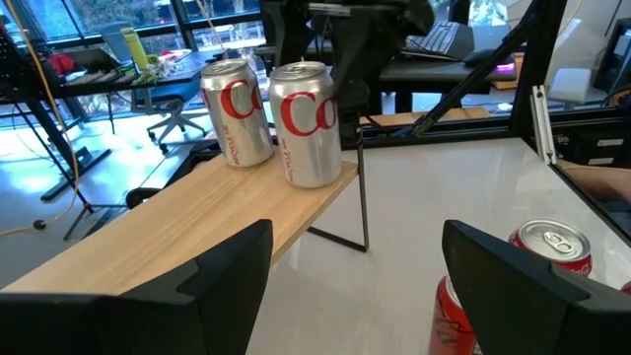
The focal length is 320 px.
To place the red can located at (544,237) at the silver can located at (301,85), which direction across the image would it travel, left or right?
left

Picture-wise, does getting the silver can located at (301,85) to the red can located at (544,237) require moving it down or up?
down

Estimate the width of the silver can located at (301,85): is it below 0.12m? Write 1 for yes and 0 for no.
1

